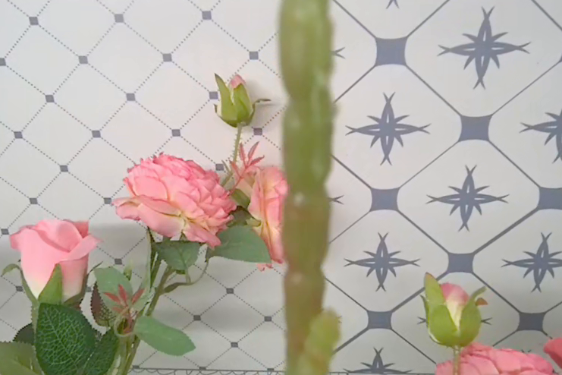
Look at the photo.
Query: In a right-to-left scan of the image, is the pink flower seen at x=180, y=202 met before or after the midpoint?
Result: after
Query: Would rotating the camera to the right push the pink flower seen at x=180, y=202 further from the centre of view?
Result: yes
